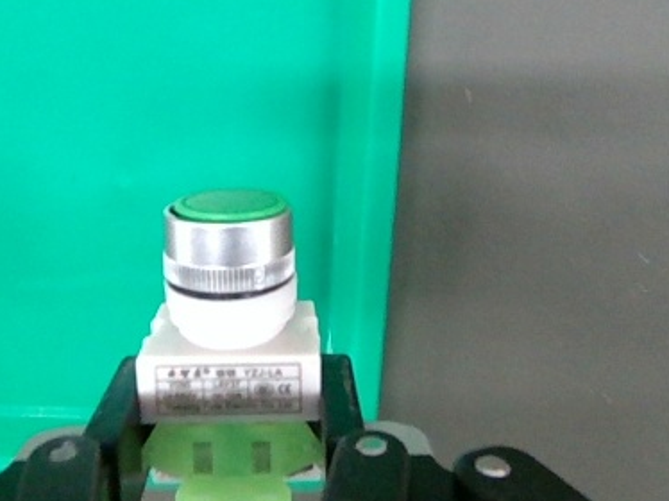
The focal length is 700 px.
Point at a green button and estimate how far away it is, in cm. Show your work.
Position in the image: (226, 204)
Opposite edges: (172, 206), (287, 206)
Span in pixels = 287 − 172 = 115 px
True span ≈ 2.5 cm
Depth = focal length × true span / span in pixels = 700 × 2.5 / 115 = 15.2 cm
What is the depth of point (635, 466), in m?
0.402
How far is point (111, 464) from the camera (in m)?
0.123
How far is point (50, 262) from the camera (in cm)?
36.0
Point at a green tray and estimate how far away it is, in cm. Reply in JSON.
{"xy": [79, 16], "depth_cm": 32.2}
